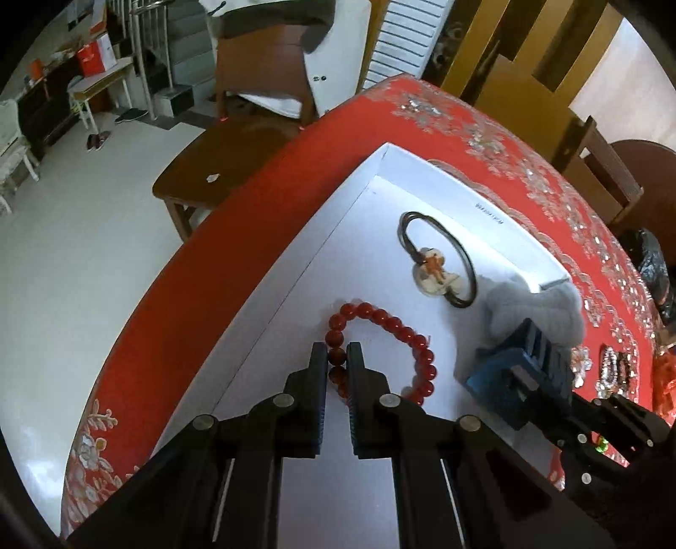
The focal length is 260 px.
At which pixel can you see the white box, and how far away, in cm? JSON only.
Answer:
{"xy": [295, 270], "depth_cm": 14.0}

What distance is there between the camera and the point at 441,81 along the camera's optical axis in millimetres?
669

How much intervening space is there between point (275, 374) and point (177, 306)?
73 millimetres

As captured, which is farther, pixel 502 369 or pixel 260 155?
pixel 260 155

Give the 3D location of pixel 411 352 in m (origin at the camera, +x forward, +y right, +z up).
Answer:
(0.144, 0.042, -0.040)

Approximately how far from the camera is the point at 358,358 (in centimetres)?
11.0

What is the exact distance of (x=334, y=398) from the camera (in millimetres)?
126

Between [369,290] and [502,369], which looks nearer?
[502,369]

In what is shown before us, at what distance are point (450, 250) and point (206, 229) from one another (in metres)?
0.176

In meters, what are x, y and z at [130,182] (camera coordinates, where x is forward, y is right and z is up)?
(1.014, -1.159, 0.562)

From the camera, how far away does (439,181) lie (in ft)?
0.593

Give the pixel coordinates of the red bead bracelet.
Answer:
(382, 318)

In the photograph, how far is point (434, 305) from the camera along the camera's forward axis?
16.0cm

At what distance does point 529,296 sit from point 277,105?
0.904 meters

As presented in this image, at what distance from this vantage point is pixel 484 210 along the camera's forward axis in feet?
0.589

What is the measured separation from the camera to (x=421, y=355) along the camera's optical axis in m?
0.140

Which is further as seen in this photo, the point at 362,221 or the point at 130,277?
the point at 130,277

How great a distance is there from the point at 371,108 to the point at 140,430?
375 mm

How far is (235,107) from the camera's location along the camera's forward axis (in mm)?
742
